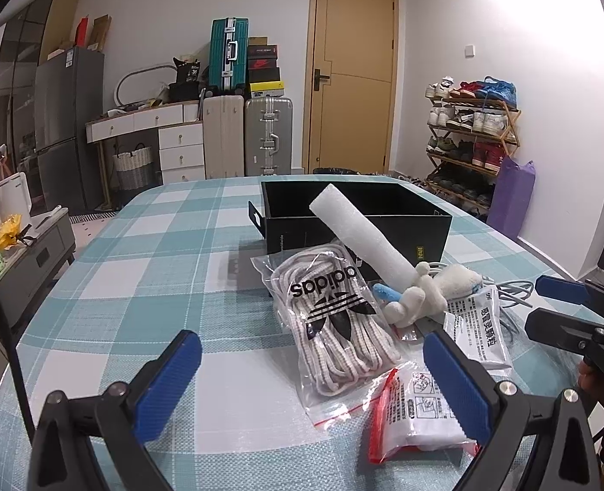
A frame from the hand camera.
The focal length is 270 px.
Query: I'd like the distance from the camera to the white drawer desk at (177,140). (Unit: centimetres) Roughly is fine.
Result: 168 cm
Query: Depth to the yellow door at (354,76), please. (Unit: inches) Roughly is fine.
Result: 84 in
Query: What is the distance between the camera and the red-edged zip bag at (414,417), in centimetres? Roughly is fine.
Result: 10 cm
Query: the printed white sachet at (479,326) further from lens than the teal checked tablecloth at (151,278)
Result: no
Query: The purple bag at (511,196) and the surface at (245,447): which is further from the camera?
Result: the purple bag at (511,196)
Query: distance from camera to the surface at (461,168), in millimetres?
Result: 1594 mm
